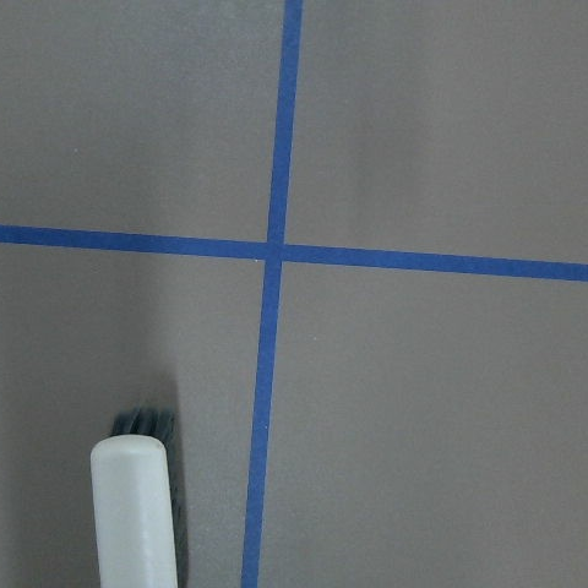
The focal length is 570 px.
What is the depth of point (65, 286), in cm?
32.9
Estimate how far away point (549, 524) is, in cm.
34.3
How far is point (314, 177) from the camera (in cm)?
32.7
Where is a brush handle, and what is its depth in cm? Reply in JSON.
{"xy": [132, 508], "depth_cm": 28.0}
